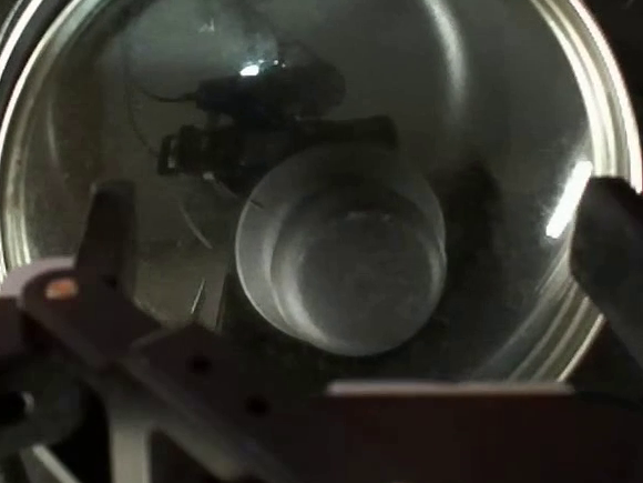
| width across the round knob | 5.3 centimetres |
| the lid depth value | 25.7 centimetres |
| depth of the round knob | 19.4 centimetres |
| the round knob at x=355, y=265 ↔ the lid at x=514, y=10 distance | 11.3 centimetres |
